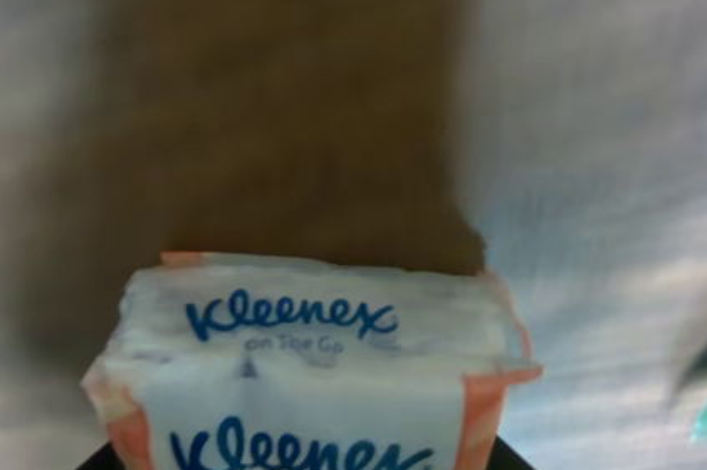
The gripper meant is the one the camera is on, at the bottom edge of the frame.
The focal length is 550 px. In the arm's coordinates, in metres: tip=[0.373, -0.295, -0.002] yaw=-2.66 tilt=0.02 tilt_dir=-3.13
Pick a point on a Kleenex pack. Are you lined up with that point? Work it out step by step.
Kleenex pack: at (311, 425)
Going straight down, the gripper lands at: (289, 438)
Error right in the image ≈ 0.003 m
Error up in the image ≈ 0.027 m
Image right, in the arm's axes = (cos(yaw), sin(yaw)) = (cos(-2.66), sin(-2.66)) = (-0.886, -0.463)
Image up, in the arm's axes = (-sin(yaw), cos(yaw)) = (0.463, -0.886)
Move = error right · image right + error up · image up = 0.003 · (-0.886, -0.463) + 0.027 · (0.463, -0.886) = (0.010, -0.025) m
Goal = tip + move = (0.373, -0.295) + (0.010, -0.025) = (0.383, -0.320) m
Length of the move = √(0.010² + (-0.025)²) = 0.027 m
Lined up (within 0.02 m)? 0.027 ≥ 0.02, so no
